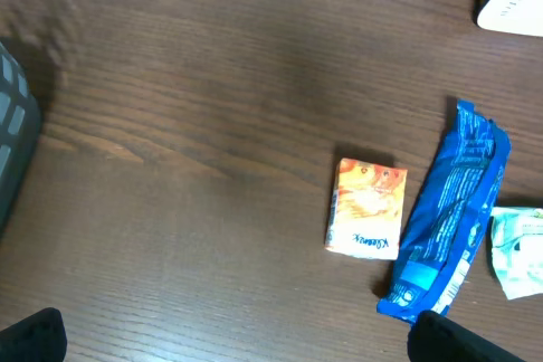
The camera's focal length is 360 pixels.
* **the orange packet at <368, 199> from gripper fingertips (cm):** 22.1
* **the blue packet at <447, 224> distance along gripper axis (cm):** 17.8
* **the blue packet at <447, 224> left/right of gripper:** right
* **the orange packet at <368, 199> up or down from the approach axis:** down
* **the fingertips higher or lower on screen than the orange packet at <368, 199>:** lower
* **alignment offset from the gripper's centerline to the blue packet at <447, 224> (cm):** 16.7 right / 6.8 down
